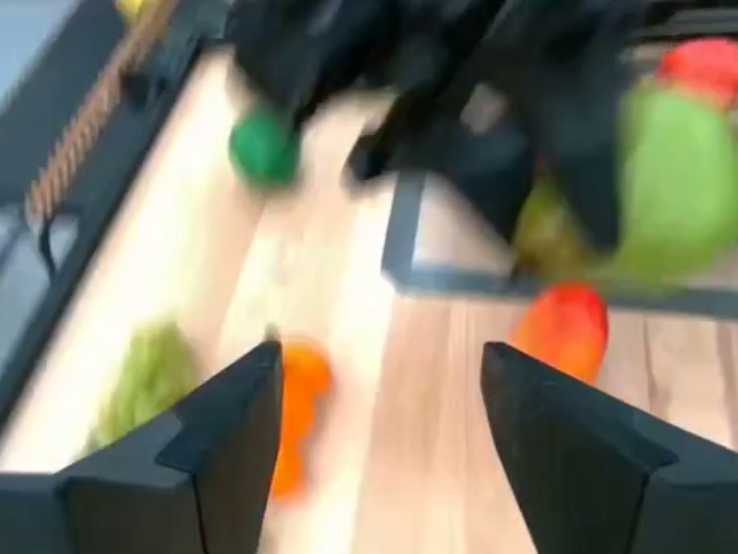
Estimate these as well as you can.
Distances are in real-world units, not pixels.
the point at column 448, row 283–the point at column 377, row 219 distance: 3.7 inches
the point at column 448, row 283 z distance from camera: 17.1 inches
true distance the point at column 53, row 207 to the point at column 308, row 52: 19.8 inches
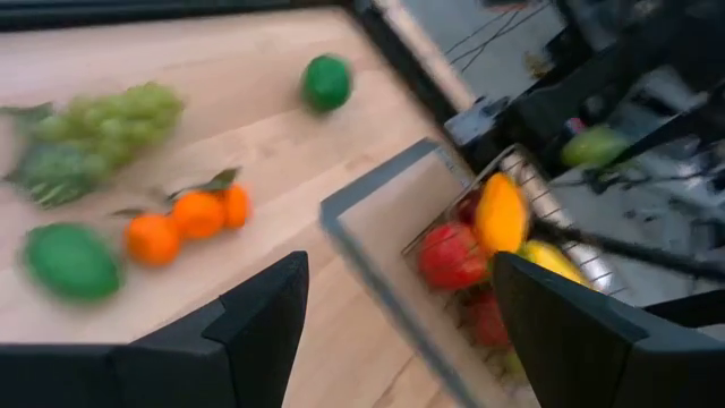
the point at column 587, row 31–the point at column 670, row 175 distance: 18.1 inches
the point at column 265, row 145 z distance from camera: 17.0 inches
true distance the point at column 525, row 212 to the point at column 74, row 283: 17.7 inches
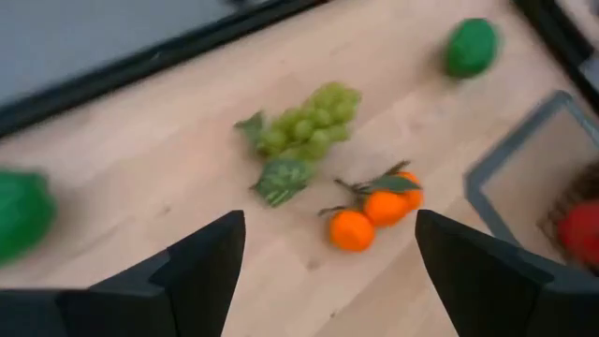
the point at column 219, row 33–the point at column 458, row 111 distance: 12.5 inches
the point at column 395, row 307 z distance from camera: 12.4 inches
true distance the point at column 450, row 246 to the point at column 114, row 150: 11.6 inches
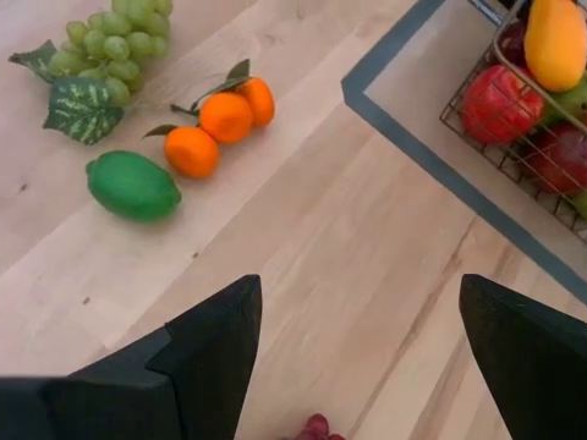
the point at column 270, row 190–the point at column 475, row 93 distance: 9.5 inches
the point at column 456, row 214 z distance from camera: 16.0 inches
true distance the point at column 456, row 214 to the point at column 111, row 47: 13.7 inches
